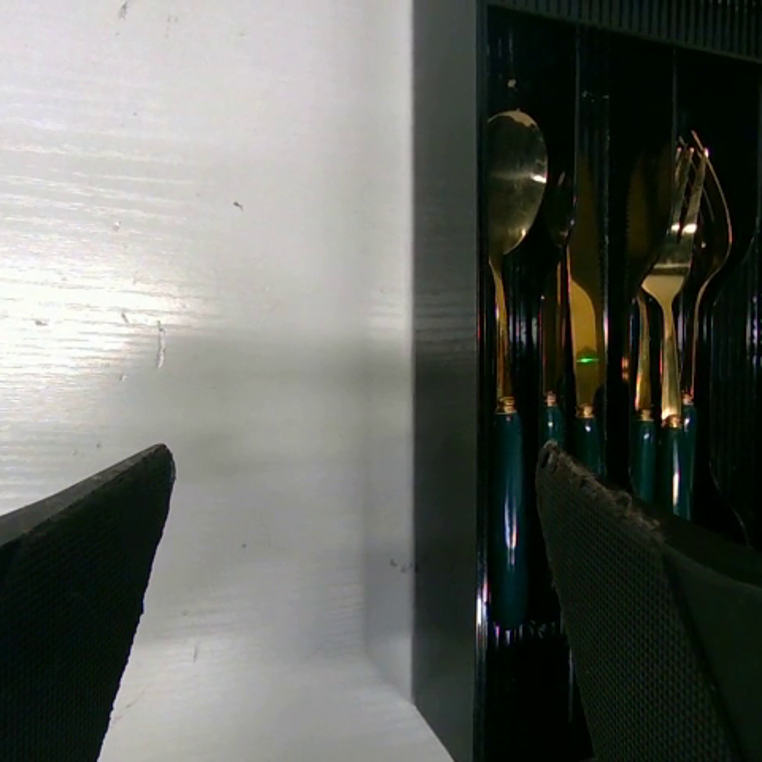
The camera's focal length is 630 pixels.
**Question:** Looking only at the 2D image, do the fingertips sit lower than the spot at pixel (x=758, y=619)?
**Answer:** No.

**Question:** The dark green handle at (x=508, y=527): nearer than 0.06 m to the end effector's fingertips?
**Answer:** No.

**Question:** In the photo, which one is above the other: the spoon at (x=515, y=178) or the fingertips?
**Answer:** The spoon at (x=515, y=178).

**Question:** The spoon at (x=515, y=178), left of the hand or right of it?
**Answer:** Right.

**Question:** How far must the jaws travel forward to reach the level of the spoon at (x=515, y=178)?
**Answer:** ~0.102 m.

